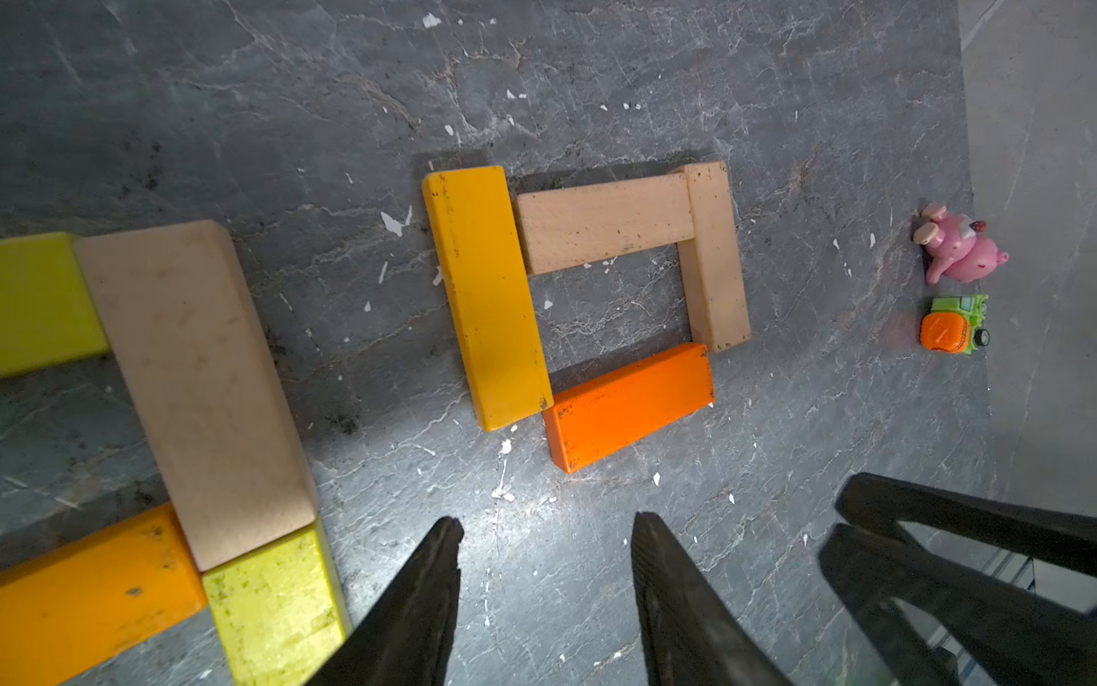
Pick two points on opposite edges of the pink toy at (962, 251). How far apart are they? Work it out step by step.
Real size ≈ 5.5 cm
Endpoints: (950, 213), (971, 280)
Size in pixels = sqrt((971 - 950)^2 + (280 - 213)^2) = 70 px
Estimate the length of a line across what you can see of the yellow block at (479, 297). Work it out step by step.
Real size ≈ 3.0 cm
Endpoints: (450, 304), (528, 286)
Size in pixels = sqrt((528 - 450)^2 + (304 - 286)^2) = 80 px
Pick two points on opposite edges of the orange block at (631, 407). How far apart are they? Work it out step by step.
Real size ≈ 3.2 cm
Endpoints: (616, 370), (643, 437)
Size in pixels = sqrt((643 - 616)^2 + (437 - 370)^2) = 72 px
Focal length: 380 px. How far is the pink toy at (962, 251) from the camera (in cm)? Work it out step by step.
Distance from the camera = focal length * real size / size in pixels = 380 * 5.5 / 70 = 29.9 cm
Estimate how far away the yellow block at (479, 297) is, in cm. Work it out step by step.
Distance from the camera = focal length * real size / size in pixels = 380 * 3.0 / 80 = 14.2 cm
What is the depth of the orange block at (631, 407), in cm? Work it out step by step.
Distance from the camera = focal length * real size / size in pixels = 380 * 3.2 / 72 = 16.9 cm
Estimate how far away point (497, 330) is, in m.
0.144
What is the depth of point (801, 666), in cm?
24.9
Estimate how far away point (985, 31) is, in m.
0.381
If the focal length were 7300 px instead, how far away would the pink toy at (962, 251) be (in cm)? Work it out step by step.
Distance from the camera = focal length * real size / size in pixels = 7300 * 5.5 / 70 = 573.6 cm
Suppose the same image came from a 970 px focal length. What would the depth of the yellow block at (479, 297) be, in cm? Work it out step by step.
Distance from the camera = focal length * real size / size in pixels = 970 * 3.0 / 80 = 36.4 cm
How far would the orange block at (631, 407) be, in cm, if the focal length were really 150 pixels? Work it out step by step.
Distance from the camera = focal length * real size / size in pixels = 150 * 3.2 / 72 = 6.7 cm
